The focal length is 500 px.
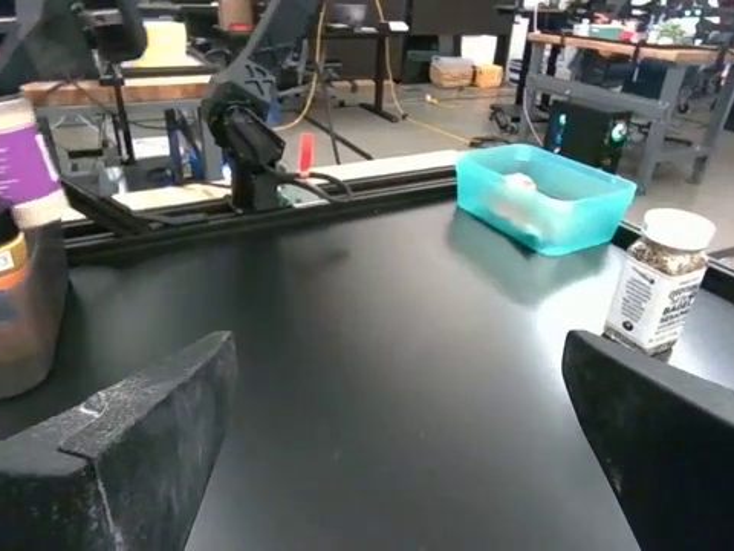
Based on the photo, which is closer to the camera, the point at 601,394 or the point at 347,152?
the point at 601,394

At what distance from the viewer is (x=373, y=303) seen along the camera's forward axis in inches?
17.53

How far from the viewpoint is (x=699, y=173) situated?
3321 mm

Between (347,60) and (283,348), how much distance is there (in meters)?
4.496

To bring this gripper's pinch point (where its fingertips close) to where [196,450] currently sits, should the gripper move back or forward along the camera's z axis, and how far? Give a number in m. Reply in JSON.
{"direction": "back", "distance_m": 0.026}

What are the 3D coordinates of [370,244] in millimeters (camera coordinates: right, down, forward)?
(4, -34, 547)

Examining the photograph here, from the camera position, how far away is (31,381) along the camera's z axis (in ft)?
1.083

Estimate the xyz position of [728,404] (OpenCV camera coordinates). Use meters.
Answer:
(0.054, 0.019, 0.074)

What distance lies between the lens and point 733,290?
1.540 ft

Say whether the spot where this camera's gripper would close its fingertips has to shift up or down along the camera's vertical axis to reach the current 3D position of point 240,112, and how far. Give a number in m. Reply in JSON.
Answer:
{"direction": "up", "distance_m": 0.184}

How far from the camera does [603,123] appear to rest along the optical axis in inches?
114.70

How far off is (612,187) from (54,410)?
57.0 centimetres

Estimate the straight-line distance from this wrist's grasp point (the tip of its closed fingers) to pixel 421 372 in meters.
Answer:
0.265

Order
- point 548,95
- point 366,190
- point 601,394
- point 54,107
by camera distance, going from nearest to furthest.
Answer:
point 601,394
point 366,190
point 54,107
point 548,95

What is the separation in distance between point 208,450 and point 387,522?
204 millimetres

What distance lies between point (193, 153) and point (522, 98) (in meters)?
2.673

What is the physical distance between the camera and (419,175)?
0.694 m

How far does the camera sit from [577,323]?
43.0 cm

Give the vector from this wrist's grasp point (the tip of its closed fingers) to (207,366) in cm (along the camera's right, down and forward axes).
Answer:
(-3.8, -0.2, -2.2)

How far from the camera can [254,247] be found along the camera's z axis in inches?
20.99

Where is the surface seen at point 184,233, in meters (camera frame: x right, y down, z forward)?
(-0.195, -0.045, 0.531)

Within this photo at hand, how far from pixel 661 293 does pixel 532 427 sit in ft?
0.461

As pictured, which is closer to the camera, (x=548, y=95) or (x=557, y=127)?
(x=557, y=127)

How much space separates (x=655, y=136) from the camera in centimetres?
289.9

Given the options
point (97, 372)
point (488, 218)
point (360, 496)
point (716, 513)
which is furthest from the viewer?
point (488, 218)

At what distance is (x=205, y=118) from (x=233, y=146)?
0.128ft

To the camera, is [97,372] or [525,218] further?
[525,218]
